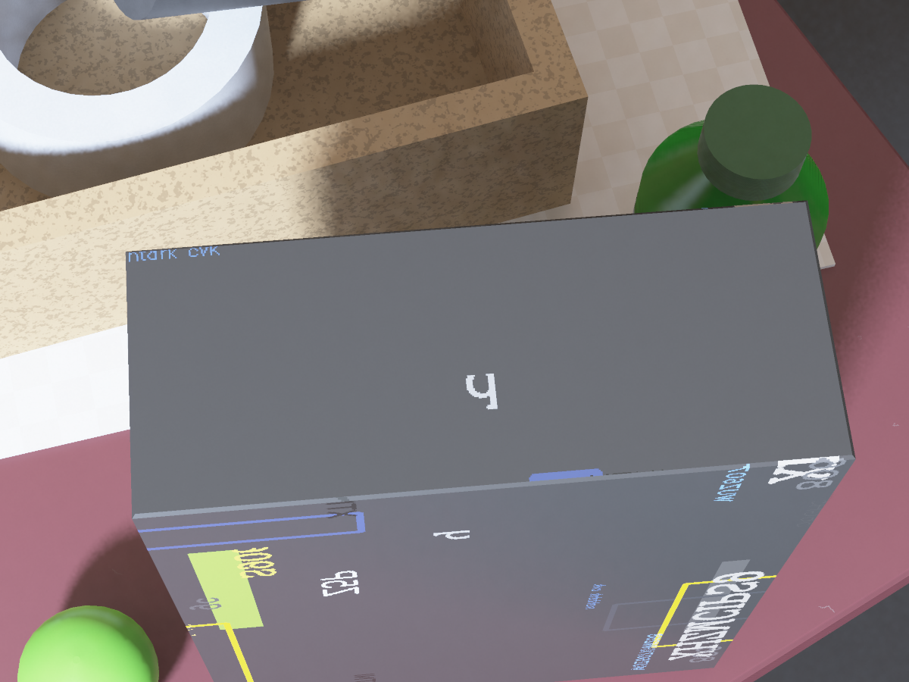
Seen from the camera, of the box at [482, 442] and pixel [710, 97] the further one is pixel [710, 97].
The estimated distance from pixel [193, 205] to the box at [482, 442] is 203 mm.
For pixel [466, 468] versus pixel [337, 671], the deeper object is pixel [337, 671].
